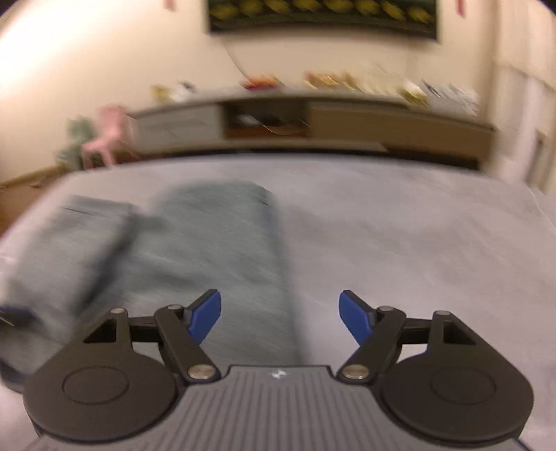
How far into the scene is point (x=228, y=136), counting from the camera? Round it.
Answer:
1.4 m
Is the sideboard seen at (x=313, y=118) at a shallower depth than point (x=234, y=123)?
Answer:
Yes
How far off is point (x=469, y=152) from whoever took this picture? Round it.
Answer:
1.1 m
